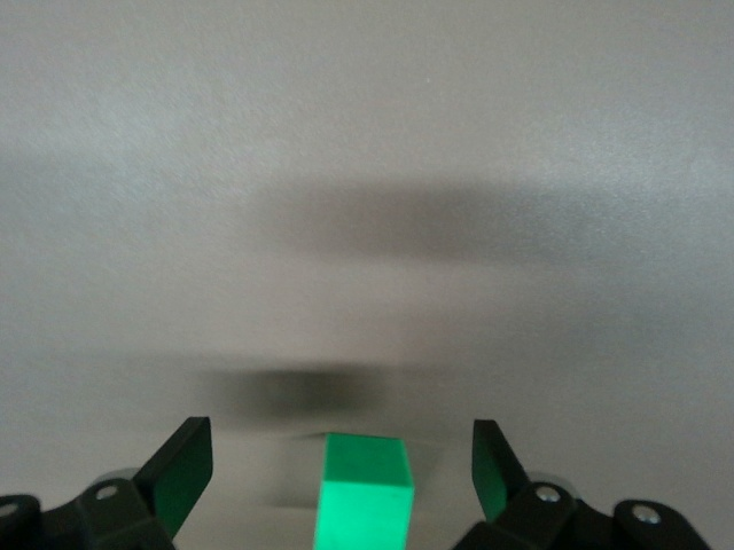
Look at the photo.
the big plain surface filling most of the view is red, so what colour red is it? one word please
grey
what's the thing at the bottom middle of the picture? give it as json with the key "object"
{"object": "green cube"}
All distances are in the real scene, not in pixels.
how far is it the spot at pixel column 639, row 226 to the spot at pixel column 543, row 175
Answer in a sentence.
The vector from the spot at pixel column 639, row 226 to the spot at pixel column 543, row 175 has a length of 0.044 m.
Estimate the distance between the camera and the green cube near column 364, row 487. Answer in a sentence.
The scene depth at the green cube near column 364, row 487 is 0.151 m.
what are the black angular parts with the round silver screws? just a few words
the gripper's fingers
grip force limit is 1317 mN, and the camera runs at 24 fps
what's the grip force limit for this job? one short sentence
the grip force limit is 1317 mN.
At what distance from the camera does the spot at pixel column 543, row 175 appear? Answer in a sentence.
From the lens, the spot at pixel column 543, row 175 is about 0.161 m away.
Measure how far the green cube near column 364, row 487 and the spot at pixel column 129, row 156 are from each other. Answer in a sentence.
The direct distance between the green cube near column 364, row 487 and the spot at pixel column 129, row 156 works out to 0.138 m.
